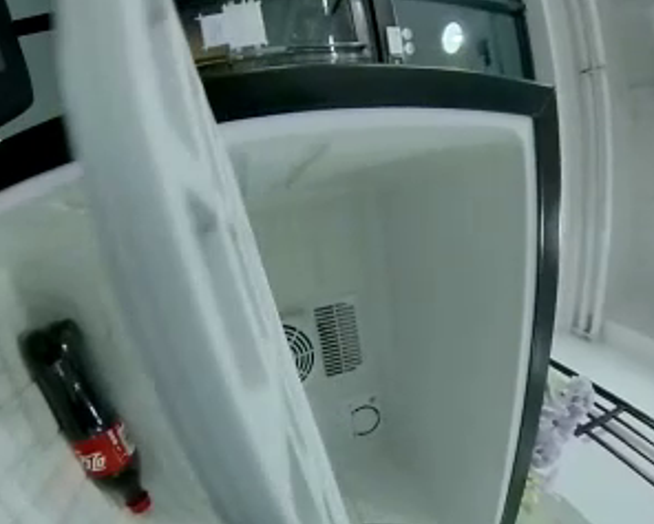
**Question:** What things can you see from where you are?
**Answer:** Cola bottle, white-lined chest, vents, flowers, black rack

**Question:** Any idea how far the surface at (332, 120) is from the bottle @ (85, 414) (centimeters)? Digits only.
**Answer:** 34

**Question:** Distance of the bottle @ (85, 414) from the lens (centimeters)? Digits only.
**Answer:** 27

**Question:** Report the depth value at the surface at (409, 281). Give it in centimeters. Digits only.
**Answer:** 33

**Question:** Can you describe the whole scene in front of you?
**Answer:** I'm looking down into an open, white-lined chest with a black rim, and a thick white divider or panel cuts across the view. A dark drink with a red label lies on the left side, while the right side looks empty apart from some vents on the inner wall. Some pale purple flowers and a black rack are off to the right.

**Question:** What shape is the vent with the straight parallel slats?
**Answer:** Roughly rectangular

